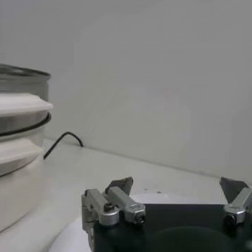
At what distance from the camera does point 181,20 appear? 55.0 cm
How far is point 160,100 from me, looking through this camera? 60.9 cm
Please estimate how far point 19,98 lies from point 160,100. 37.9 cm
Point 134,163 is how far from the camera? 64.3 cm
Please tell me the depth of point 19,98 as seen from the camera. 30.3 cm
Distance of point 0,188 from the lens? 33.3 cm
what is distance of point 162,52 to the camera 58.4 cm
